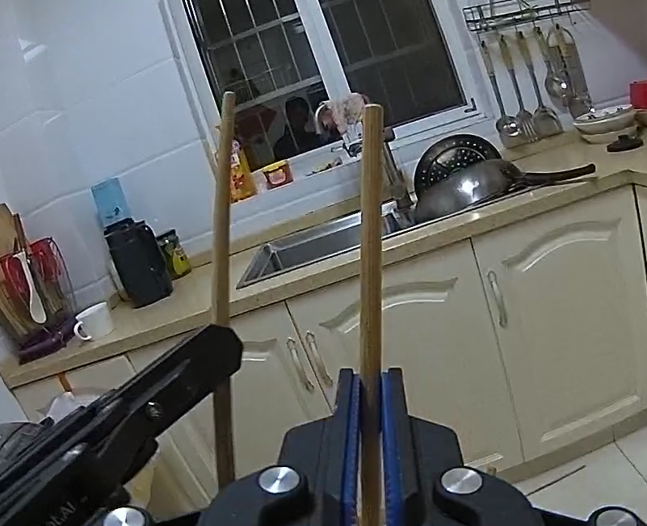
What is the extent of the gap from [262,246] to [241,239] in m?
0.14

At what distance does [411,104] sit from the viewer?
64.53 inches

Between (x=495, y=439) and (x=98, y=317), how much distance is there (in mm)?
1089

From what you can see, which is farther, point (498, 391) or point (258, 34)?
point (258, 34)

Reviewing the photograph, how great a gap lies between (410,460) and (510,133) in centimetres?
163.1

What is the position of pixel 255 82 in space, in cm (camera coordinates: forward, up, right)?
(163.3, 61.6, -24.1)

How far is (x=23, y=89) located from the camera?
135.1 centimetres

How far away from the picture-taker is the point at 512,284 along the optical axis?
3.560 feet

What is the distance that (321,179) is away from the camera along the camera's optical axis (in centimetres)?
164.0

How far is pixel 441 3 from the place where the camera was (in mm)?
1503

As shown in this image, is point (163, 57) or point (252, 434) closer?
point (252, 434)

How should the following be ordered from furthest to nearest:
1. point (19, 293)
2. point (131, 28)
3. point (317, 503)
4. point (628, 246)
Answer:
point (131, 28) > point (19, 293) > point (628, 246) > point (317, 503)

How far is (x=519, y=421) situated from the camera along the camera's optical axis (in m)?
1.19

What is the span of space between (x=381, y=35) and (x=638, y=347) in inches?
50.50

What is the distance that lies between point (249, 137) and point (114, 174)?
48.6 cm

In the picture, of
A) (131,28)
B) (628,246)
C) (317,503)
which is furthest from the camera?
(131,28)

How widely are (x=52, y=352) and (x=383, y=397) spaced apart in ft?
4.58

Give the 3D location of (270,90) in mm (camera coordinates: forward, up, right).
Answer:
(1638, 590, -187)

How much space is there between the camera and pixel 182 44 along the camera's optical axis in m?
1.57

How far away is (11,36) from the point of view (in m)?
1.30

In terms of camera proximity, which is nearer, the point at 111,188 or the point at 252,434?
the point at 252,434

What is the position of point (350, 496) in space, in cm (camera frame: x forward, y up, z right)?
(8.0, -4.1, 0.4)

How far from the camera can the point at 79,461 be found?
102 mm
